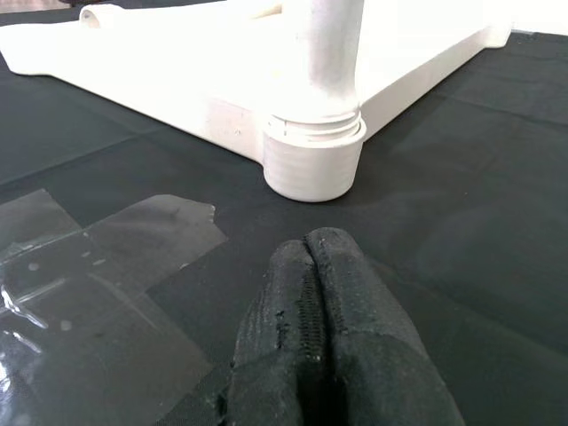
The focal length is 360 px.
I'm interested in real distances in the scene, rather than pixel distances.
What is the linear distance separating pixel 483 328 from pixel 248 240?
9.8 cm

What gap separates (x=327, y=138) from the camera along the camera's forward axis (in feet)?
0.505

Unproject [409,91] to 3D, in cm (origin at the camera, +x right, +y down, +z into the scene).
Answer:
(8.7, -8.6, 25.6)

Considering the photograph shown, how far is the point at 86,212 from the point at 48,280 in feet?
0.144

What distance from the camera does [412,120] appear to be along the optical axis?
25.9 cm

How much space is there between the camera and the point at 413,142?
23.3 centimetres

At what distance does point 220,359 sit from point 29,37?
311mm

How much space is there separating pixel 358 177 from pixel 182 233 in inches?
3.81

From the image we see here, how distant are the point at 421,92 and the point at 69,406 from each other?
0.287m

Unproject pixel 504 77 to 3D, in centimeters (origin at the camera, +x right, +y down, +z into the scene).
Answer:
(20.9, -13.0, 34.5)

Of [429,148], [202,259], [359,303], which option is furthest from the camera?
[429,148]

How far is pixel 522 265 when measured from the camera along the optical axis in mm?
151

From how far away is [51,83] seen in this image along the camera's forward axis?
0.297 metres

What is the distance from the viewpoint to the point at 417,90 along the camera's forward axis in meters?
0.271

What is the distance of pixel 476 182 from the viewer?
0.200 meters

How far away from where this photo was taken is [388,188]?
7.49 inches

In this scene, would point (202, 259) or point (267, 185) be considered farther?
point (267, 185)

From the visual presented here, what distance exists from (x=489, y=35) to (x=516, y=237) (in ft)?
1.186

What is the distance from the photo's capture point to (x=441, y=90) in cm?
31.0

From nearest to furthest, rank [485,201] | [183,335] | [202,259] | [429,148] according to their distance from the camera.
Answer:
[183,335] → [202,259] → [485,201] → [429,148]

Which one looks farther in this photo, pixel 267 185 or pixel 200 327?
pixel 267 185

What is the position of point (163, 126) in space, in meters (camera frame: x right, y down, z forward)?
(-0.086, -0.060, 0.249)

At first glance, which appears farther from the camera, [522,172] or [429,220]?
[522,172]
